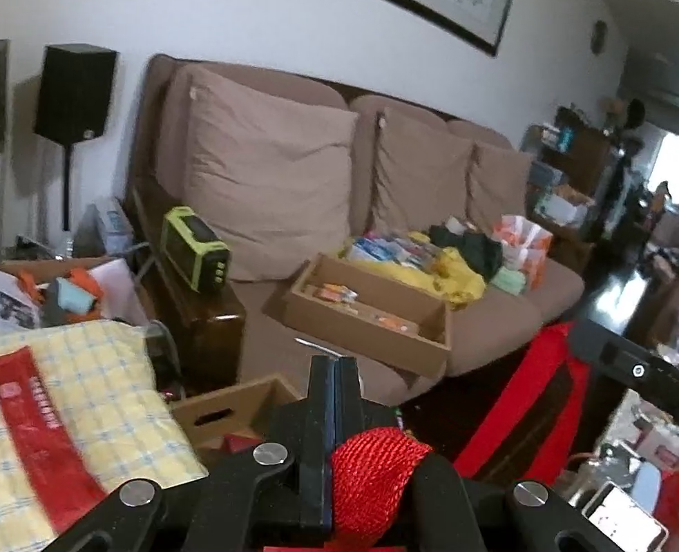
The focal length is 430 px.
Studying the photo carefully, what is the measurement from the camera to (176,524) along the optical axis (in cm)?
6.4

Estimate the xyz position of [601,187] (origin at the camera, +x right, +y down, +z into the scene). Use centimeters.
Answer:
(196.3, -64.0, 270.9)

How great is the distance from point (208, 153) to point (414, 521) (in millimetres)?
1007

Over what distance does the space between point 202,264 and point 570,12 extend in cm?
295.0

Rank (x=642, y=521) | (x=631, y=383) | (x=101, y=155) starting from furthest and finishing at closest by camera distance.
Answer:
(x=101, y=155), (x=642, y=521), (x=631, y=383)

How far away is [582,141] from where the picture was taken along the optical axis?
2.524m

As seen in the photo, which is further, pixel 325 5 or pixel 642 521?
pixel 325 5

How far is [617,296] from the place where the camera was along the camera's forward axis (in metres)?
3.168

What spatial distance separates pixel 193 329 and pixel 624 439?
1.067 m

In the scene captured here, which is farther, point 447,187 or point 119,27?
point 447,187

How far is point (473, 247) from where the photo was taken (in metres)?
1.435

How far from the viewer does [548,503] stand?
0.201 ft

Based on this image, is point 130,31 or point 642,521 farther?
point 130,31

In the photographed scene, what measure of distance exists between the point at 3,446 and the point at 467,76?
2.172 metres

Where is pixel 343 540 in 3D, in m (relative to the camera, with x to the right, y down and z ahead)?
(0.001, 0.050, 0.070)

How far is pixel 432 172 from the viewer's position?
5.050 feet

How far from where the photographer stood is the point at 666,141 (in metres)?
3.632

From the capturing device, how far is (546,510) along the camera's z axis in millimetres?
60

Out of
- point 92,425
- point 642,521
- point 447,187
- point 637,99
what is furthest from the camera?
point 637,99

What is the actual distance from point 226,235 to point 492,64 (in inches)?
68.95

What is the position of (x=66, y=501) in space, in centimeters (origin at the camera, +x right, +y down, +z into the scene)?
(-23.6, 20.1, 27.8)

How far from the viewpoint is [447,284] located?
120.0 cm

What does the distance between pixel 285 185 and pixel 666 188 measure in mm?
4732
